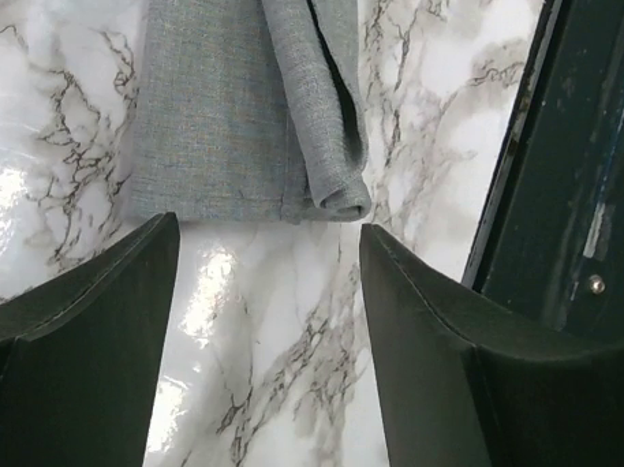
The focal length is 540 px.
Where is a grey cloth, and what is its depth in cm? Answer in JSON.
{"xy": [251, 133], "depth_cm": 24.1}
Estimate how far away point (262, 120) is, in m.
0.244
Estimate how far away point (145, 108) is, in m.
0.223
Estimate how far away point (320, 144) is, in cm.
20.1
